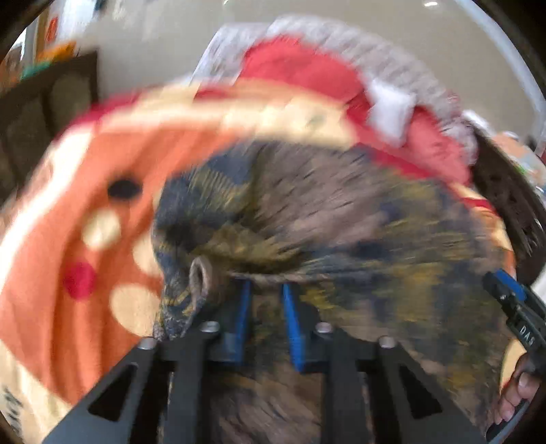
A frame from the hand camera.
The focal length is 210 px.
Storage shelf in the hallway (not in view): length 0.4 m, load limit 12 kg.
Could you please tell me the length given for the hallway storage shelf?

The hallway storage shelf's length is given as 0.4 m.

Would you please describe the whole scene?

A rumpled pile of dark, patterned fabric fills the middle of the view, with dark gripper fingers reaching in from the bottom edge. Behind and beside it are an orange and cream patterned cloth, something red, and more patterned fabric. Part of a hand or similar skin-toned shape, next to a dark object with a bit of blue, shows at the right edge.

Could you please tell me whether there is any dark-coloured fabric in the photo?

Yes, there is dark fabric in the photo.

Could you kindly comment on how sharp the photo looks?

The photo looks blurry, with soft edges and little fine detail.

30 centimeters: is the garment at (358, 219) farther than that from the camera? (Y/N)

N

